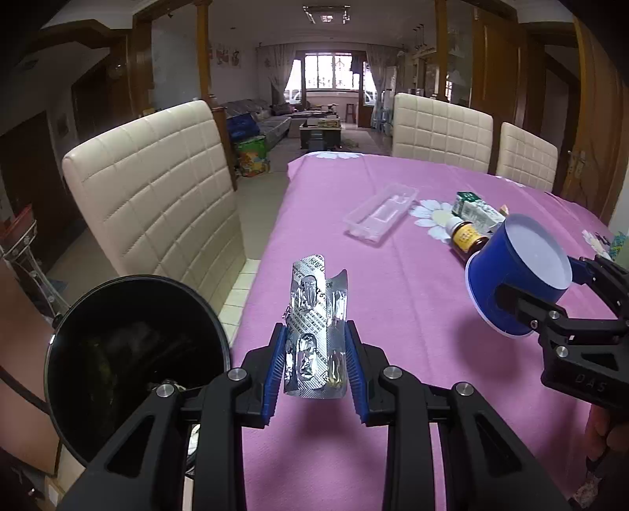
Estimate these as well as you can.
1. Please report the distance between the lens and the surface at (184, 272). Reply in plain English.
Relative to the camera, the surface at (184, 272) sits at a depth of 435 mm.
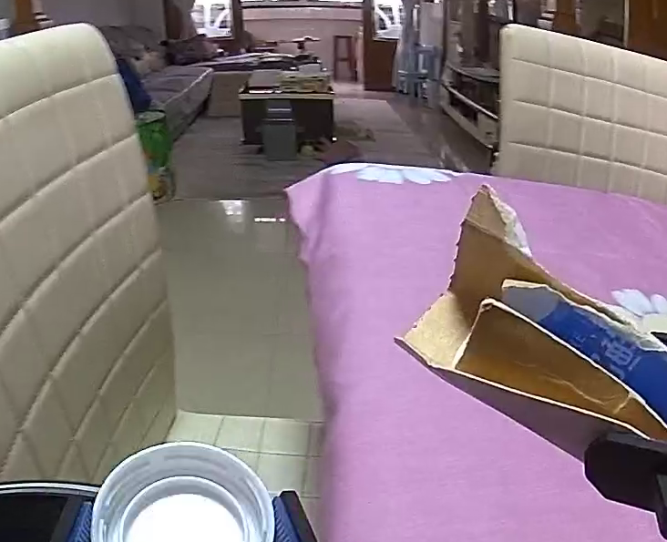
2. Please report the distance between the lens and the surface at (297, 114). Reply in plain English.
Relative to the camera, the surface at (297, 114) sits at a depth of 3287 mm.
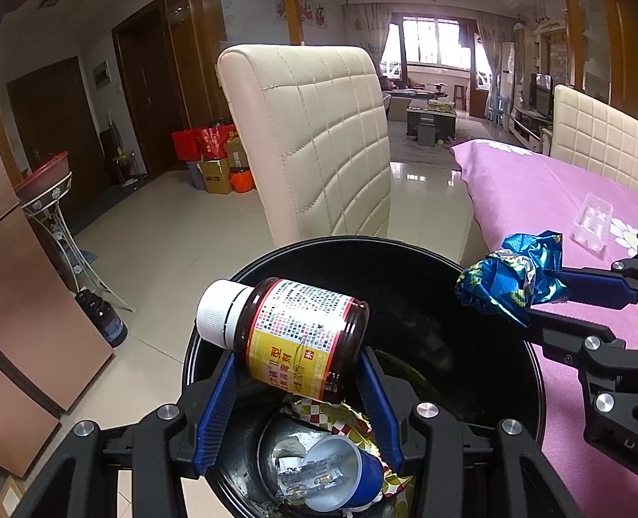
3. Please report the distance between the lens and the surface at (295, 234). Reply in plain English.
Relative to the camera, the surface at (295, 234) sits at a depth of 315 mm.
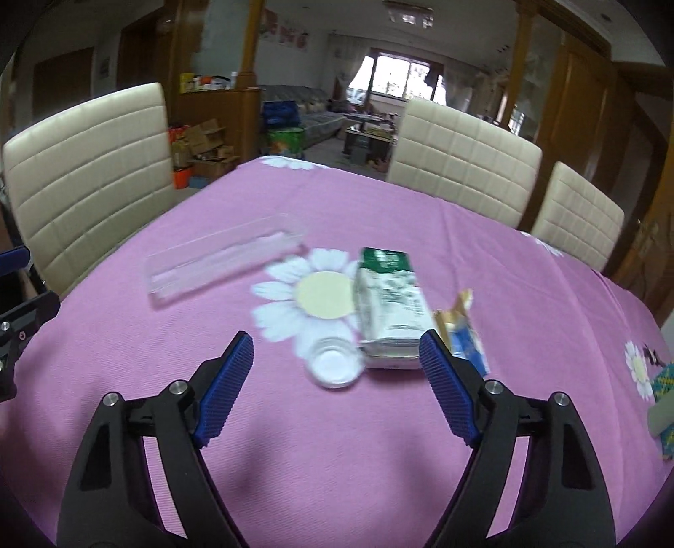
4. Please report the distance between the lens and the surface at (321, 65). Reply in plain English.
Relative to the camera, the surface at (321, 65) sits at a depth of 4139 mm.
